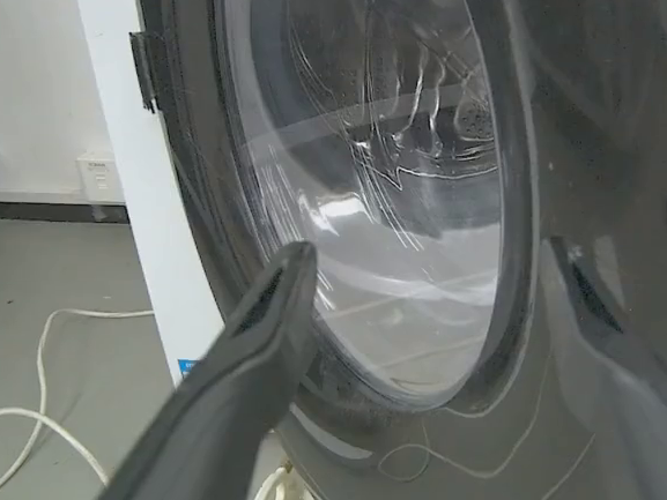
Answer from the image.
How far back from the lens is the point at (78,382)? Report lengths in centimeters. Roughly is fine. -> 88cm.
What distance separates the point at (16,166) from the point at (79,464)? Report lengths in centimeters. Roughly is fine. -> 77cm.
Camera distance of the point at (36,372)? Report lengths in centimeters. Roughly is fine. -> 91cm.
So how far away from us is the point at (79,464) in this picture? Report lengths in centimeters. Roughly is fine. -> 75cm.
Okay, the point at (78,360) versus the point at (16,166): which one's closer to the camera? -> The point at (78,360).
